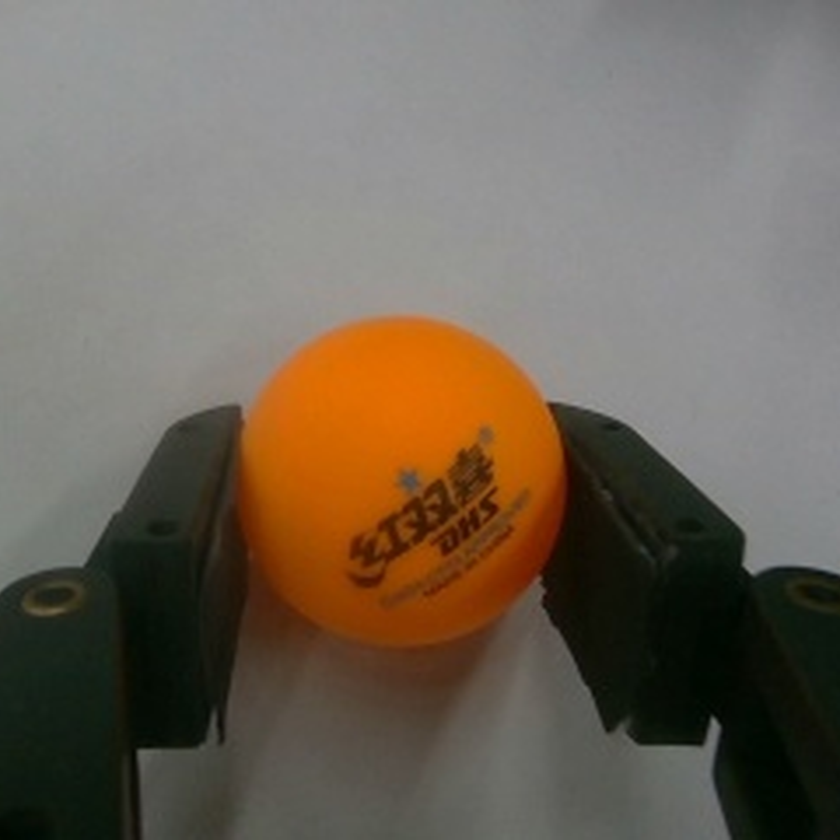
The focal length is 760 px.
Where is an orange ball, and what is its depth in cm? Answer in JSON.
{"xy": [404, 460], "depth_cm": 6.8}
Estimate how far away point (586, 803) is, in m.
0.102
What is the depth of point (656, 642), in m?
0.069
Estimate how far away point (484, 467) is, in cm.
6.9
